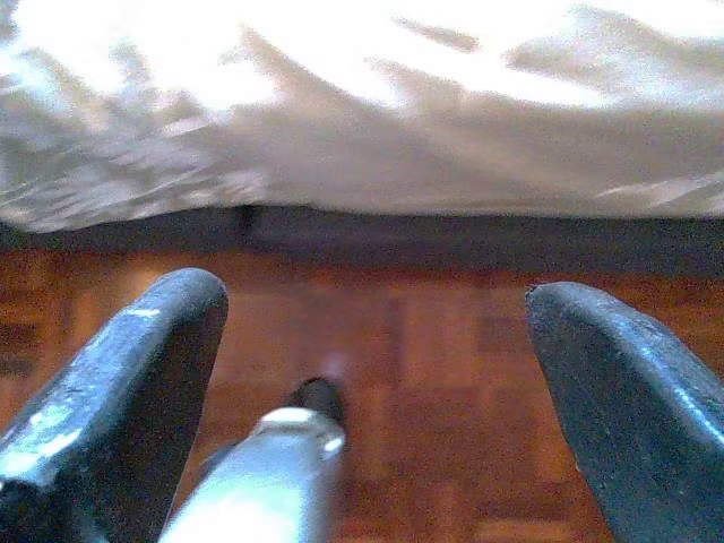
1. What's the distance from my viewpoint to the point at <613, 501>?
Depth: 7.2 centimeters.
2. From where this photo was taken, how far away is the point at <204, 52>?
It's 29.1 centimeters away.
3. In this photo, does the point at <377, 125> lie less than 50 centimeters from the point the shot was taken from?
Yes
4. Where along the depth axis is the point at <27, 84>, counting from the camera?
30.7 centimeters, roughly.
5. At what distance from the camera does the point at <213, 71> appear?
Roughly 29.8 centimeters from the viewpoint.
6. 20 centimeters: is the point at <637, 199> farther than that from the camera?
Yes
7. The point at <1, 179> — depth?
Somewhere near 39.2 centimeters.
